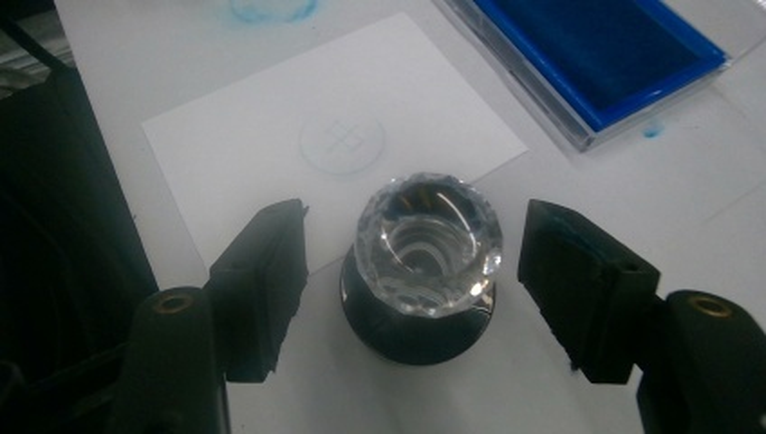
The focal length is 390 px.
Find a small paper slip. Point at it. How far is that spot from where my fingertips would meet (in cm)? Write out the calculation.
Where the fingertips would meet: at (413, 239), depth ≈ 11.2 cm
Small paper slip: at (362, 113), depth ≈ 18.8 cm
Forward = object depth − fingertip depth = 18.8 − 11.2 = 7.6 cm
Right of the fingertips ≈ -1.8 cm
Down from the fingertips ≈ -5.6 cm
Total distance = √(forward² + right² + down²) = √(7.6² + (-1.8)² + (-5.6)²) = 9.6 cm
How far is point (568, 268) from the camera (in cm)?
8.3
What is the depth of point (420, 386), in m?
0.141
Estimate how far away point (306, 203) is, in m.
0.168
